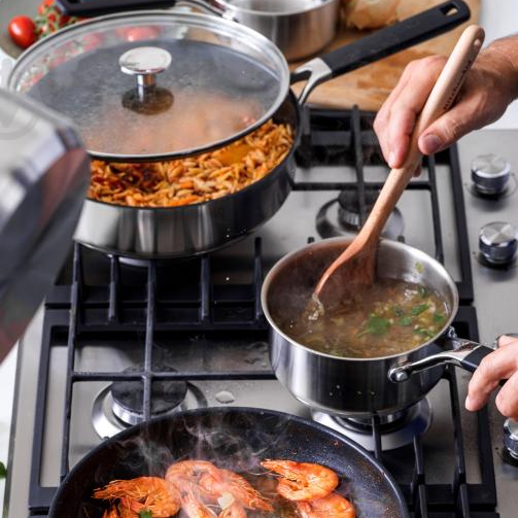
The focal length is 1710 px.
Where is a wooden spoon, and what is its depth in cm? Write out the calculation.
Pixel: (396, 179)
Edge pixels: (318, 313), (479, 27)
Span in the image = √((479 - 318)² + (313 - 27)²) = 328 px
Actual span ≈ 26.9 cm
Distance from the camera = focal length × actual span / span in the image = 1710 × 26.9 / 328 = 140.2 cm
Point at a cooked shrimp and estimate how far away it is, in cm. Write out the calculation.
Pixel: (144, 495)
Edge pixels: (97, 488), (179, 503)
Span in the image = √((179 - 97)² + (503 - 488)²) = 83 px
Actual span ≈ 6.4 cm
Distance from the camera = focal length × actual span / span in the image = 1710 × 6.4 / 83 = 131.9 cm
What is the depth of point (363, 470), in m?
1.315
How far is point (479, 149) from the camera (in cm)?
166.6
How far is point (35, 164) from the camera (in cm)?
89.9
